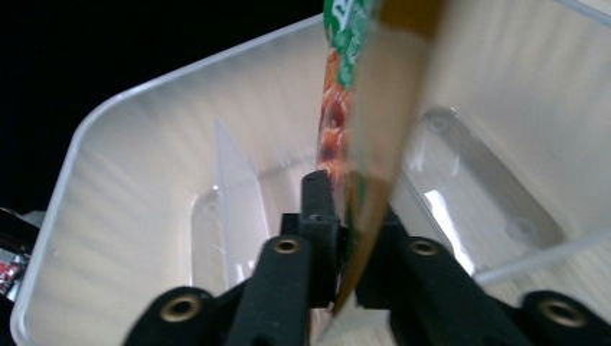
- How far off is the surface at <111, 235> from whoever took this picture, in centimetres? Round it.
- 15 cm.
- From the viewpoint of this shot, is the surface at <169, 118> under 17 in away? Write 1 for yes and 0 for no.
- 1
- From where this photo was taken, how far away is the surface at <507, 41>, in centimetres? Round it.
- 17 cm.
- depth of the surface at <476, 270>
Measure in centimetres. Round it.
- 16 cm.
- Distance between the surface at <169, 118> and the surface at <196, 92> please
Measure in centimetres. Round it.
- 2 cm.
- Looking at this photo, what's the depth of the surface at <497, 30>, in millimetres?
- 174 mm.
